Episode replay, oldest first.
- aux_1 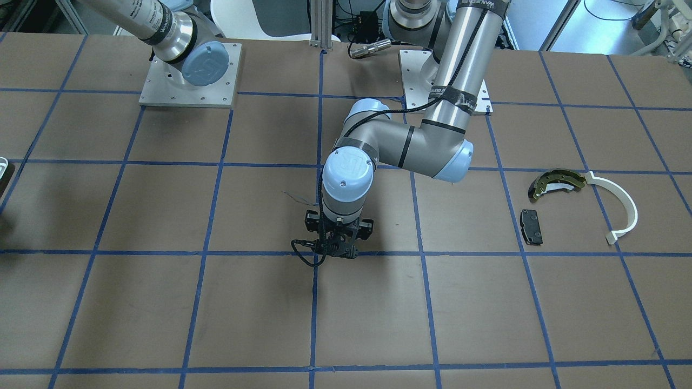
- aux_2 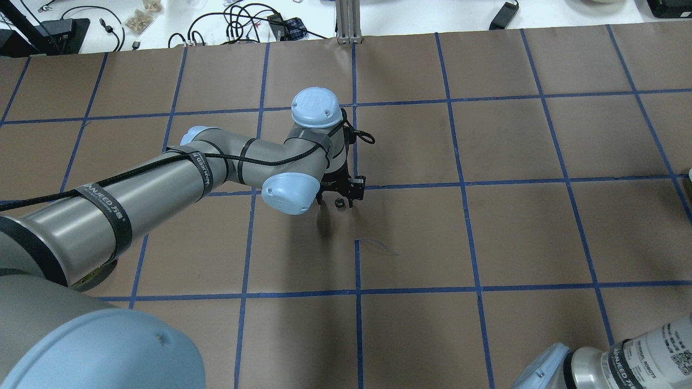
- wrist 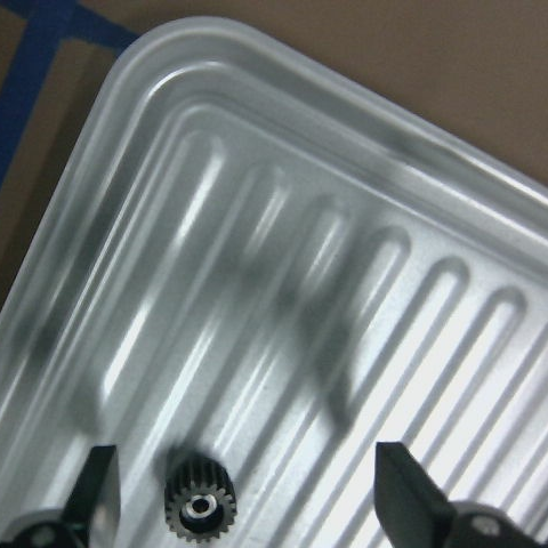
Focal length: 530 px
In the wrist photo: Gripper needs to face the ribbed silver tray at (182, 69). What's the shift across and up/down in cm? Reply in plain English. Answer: 1.8 cm left and 11.5 cm up, roughly.
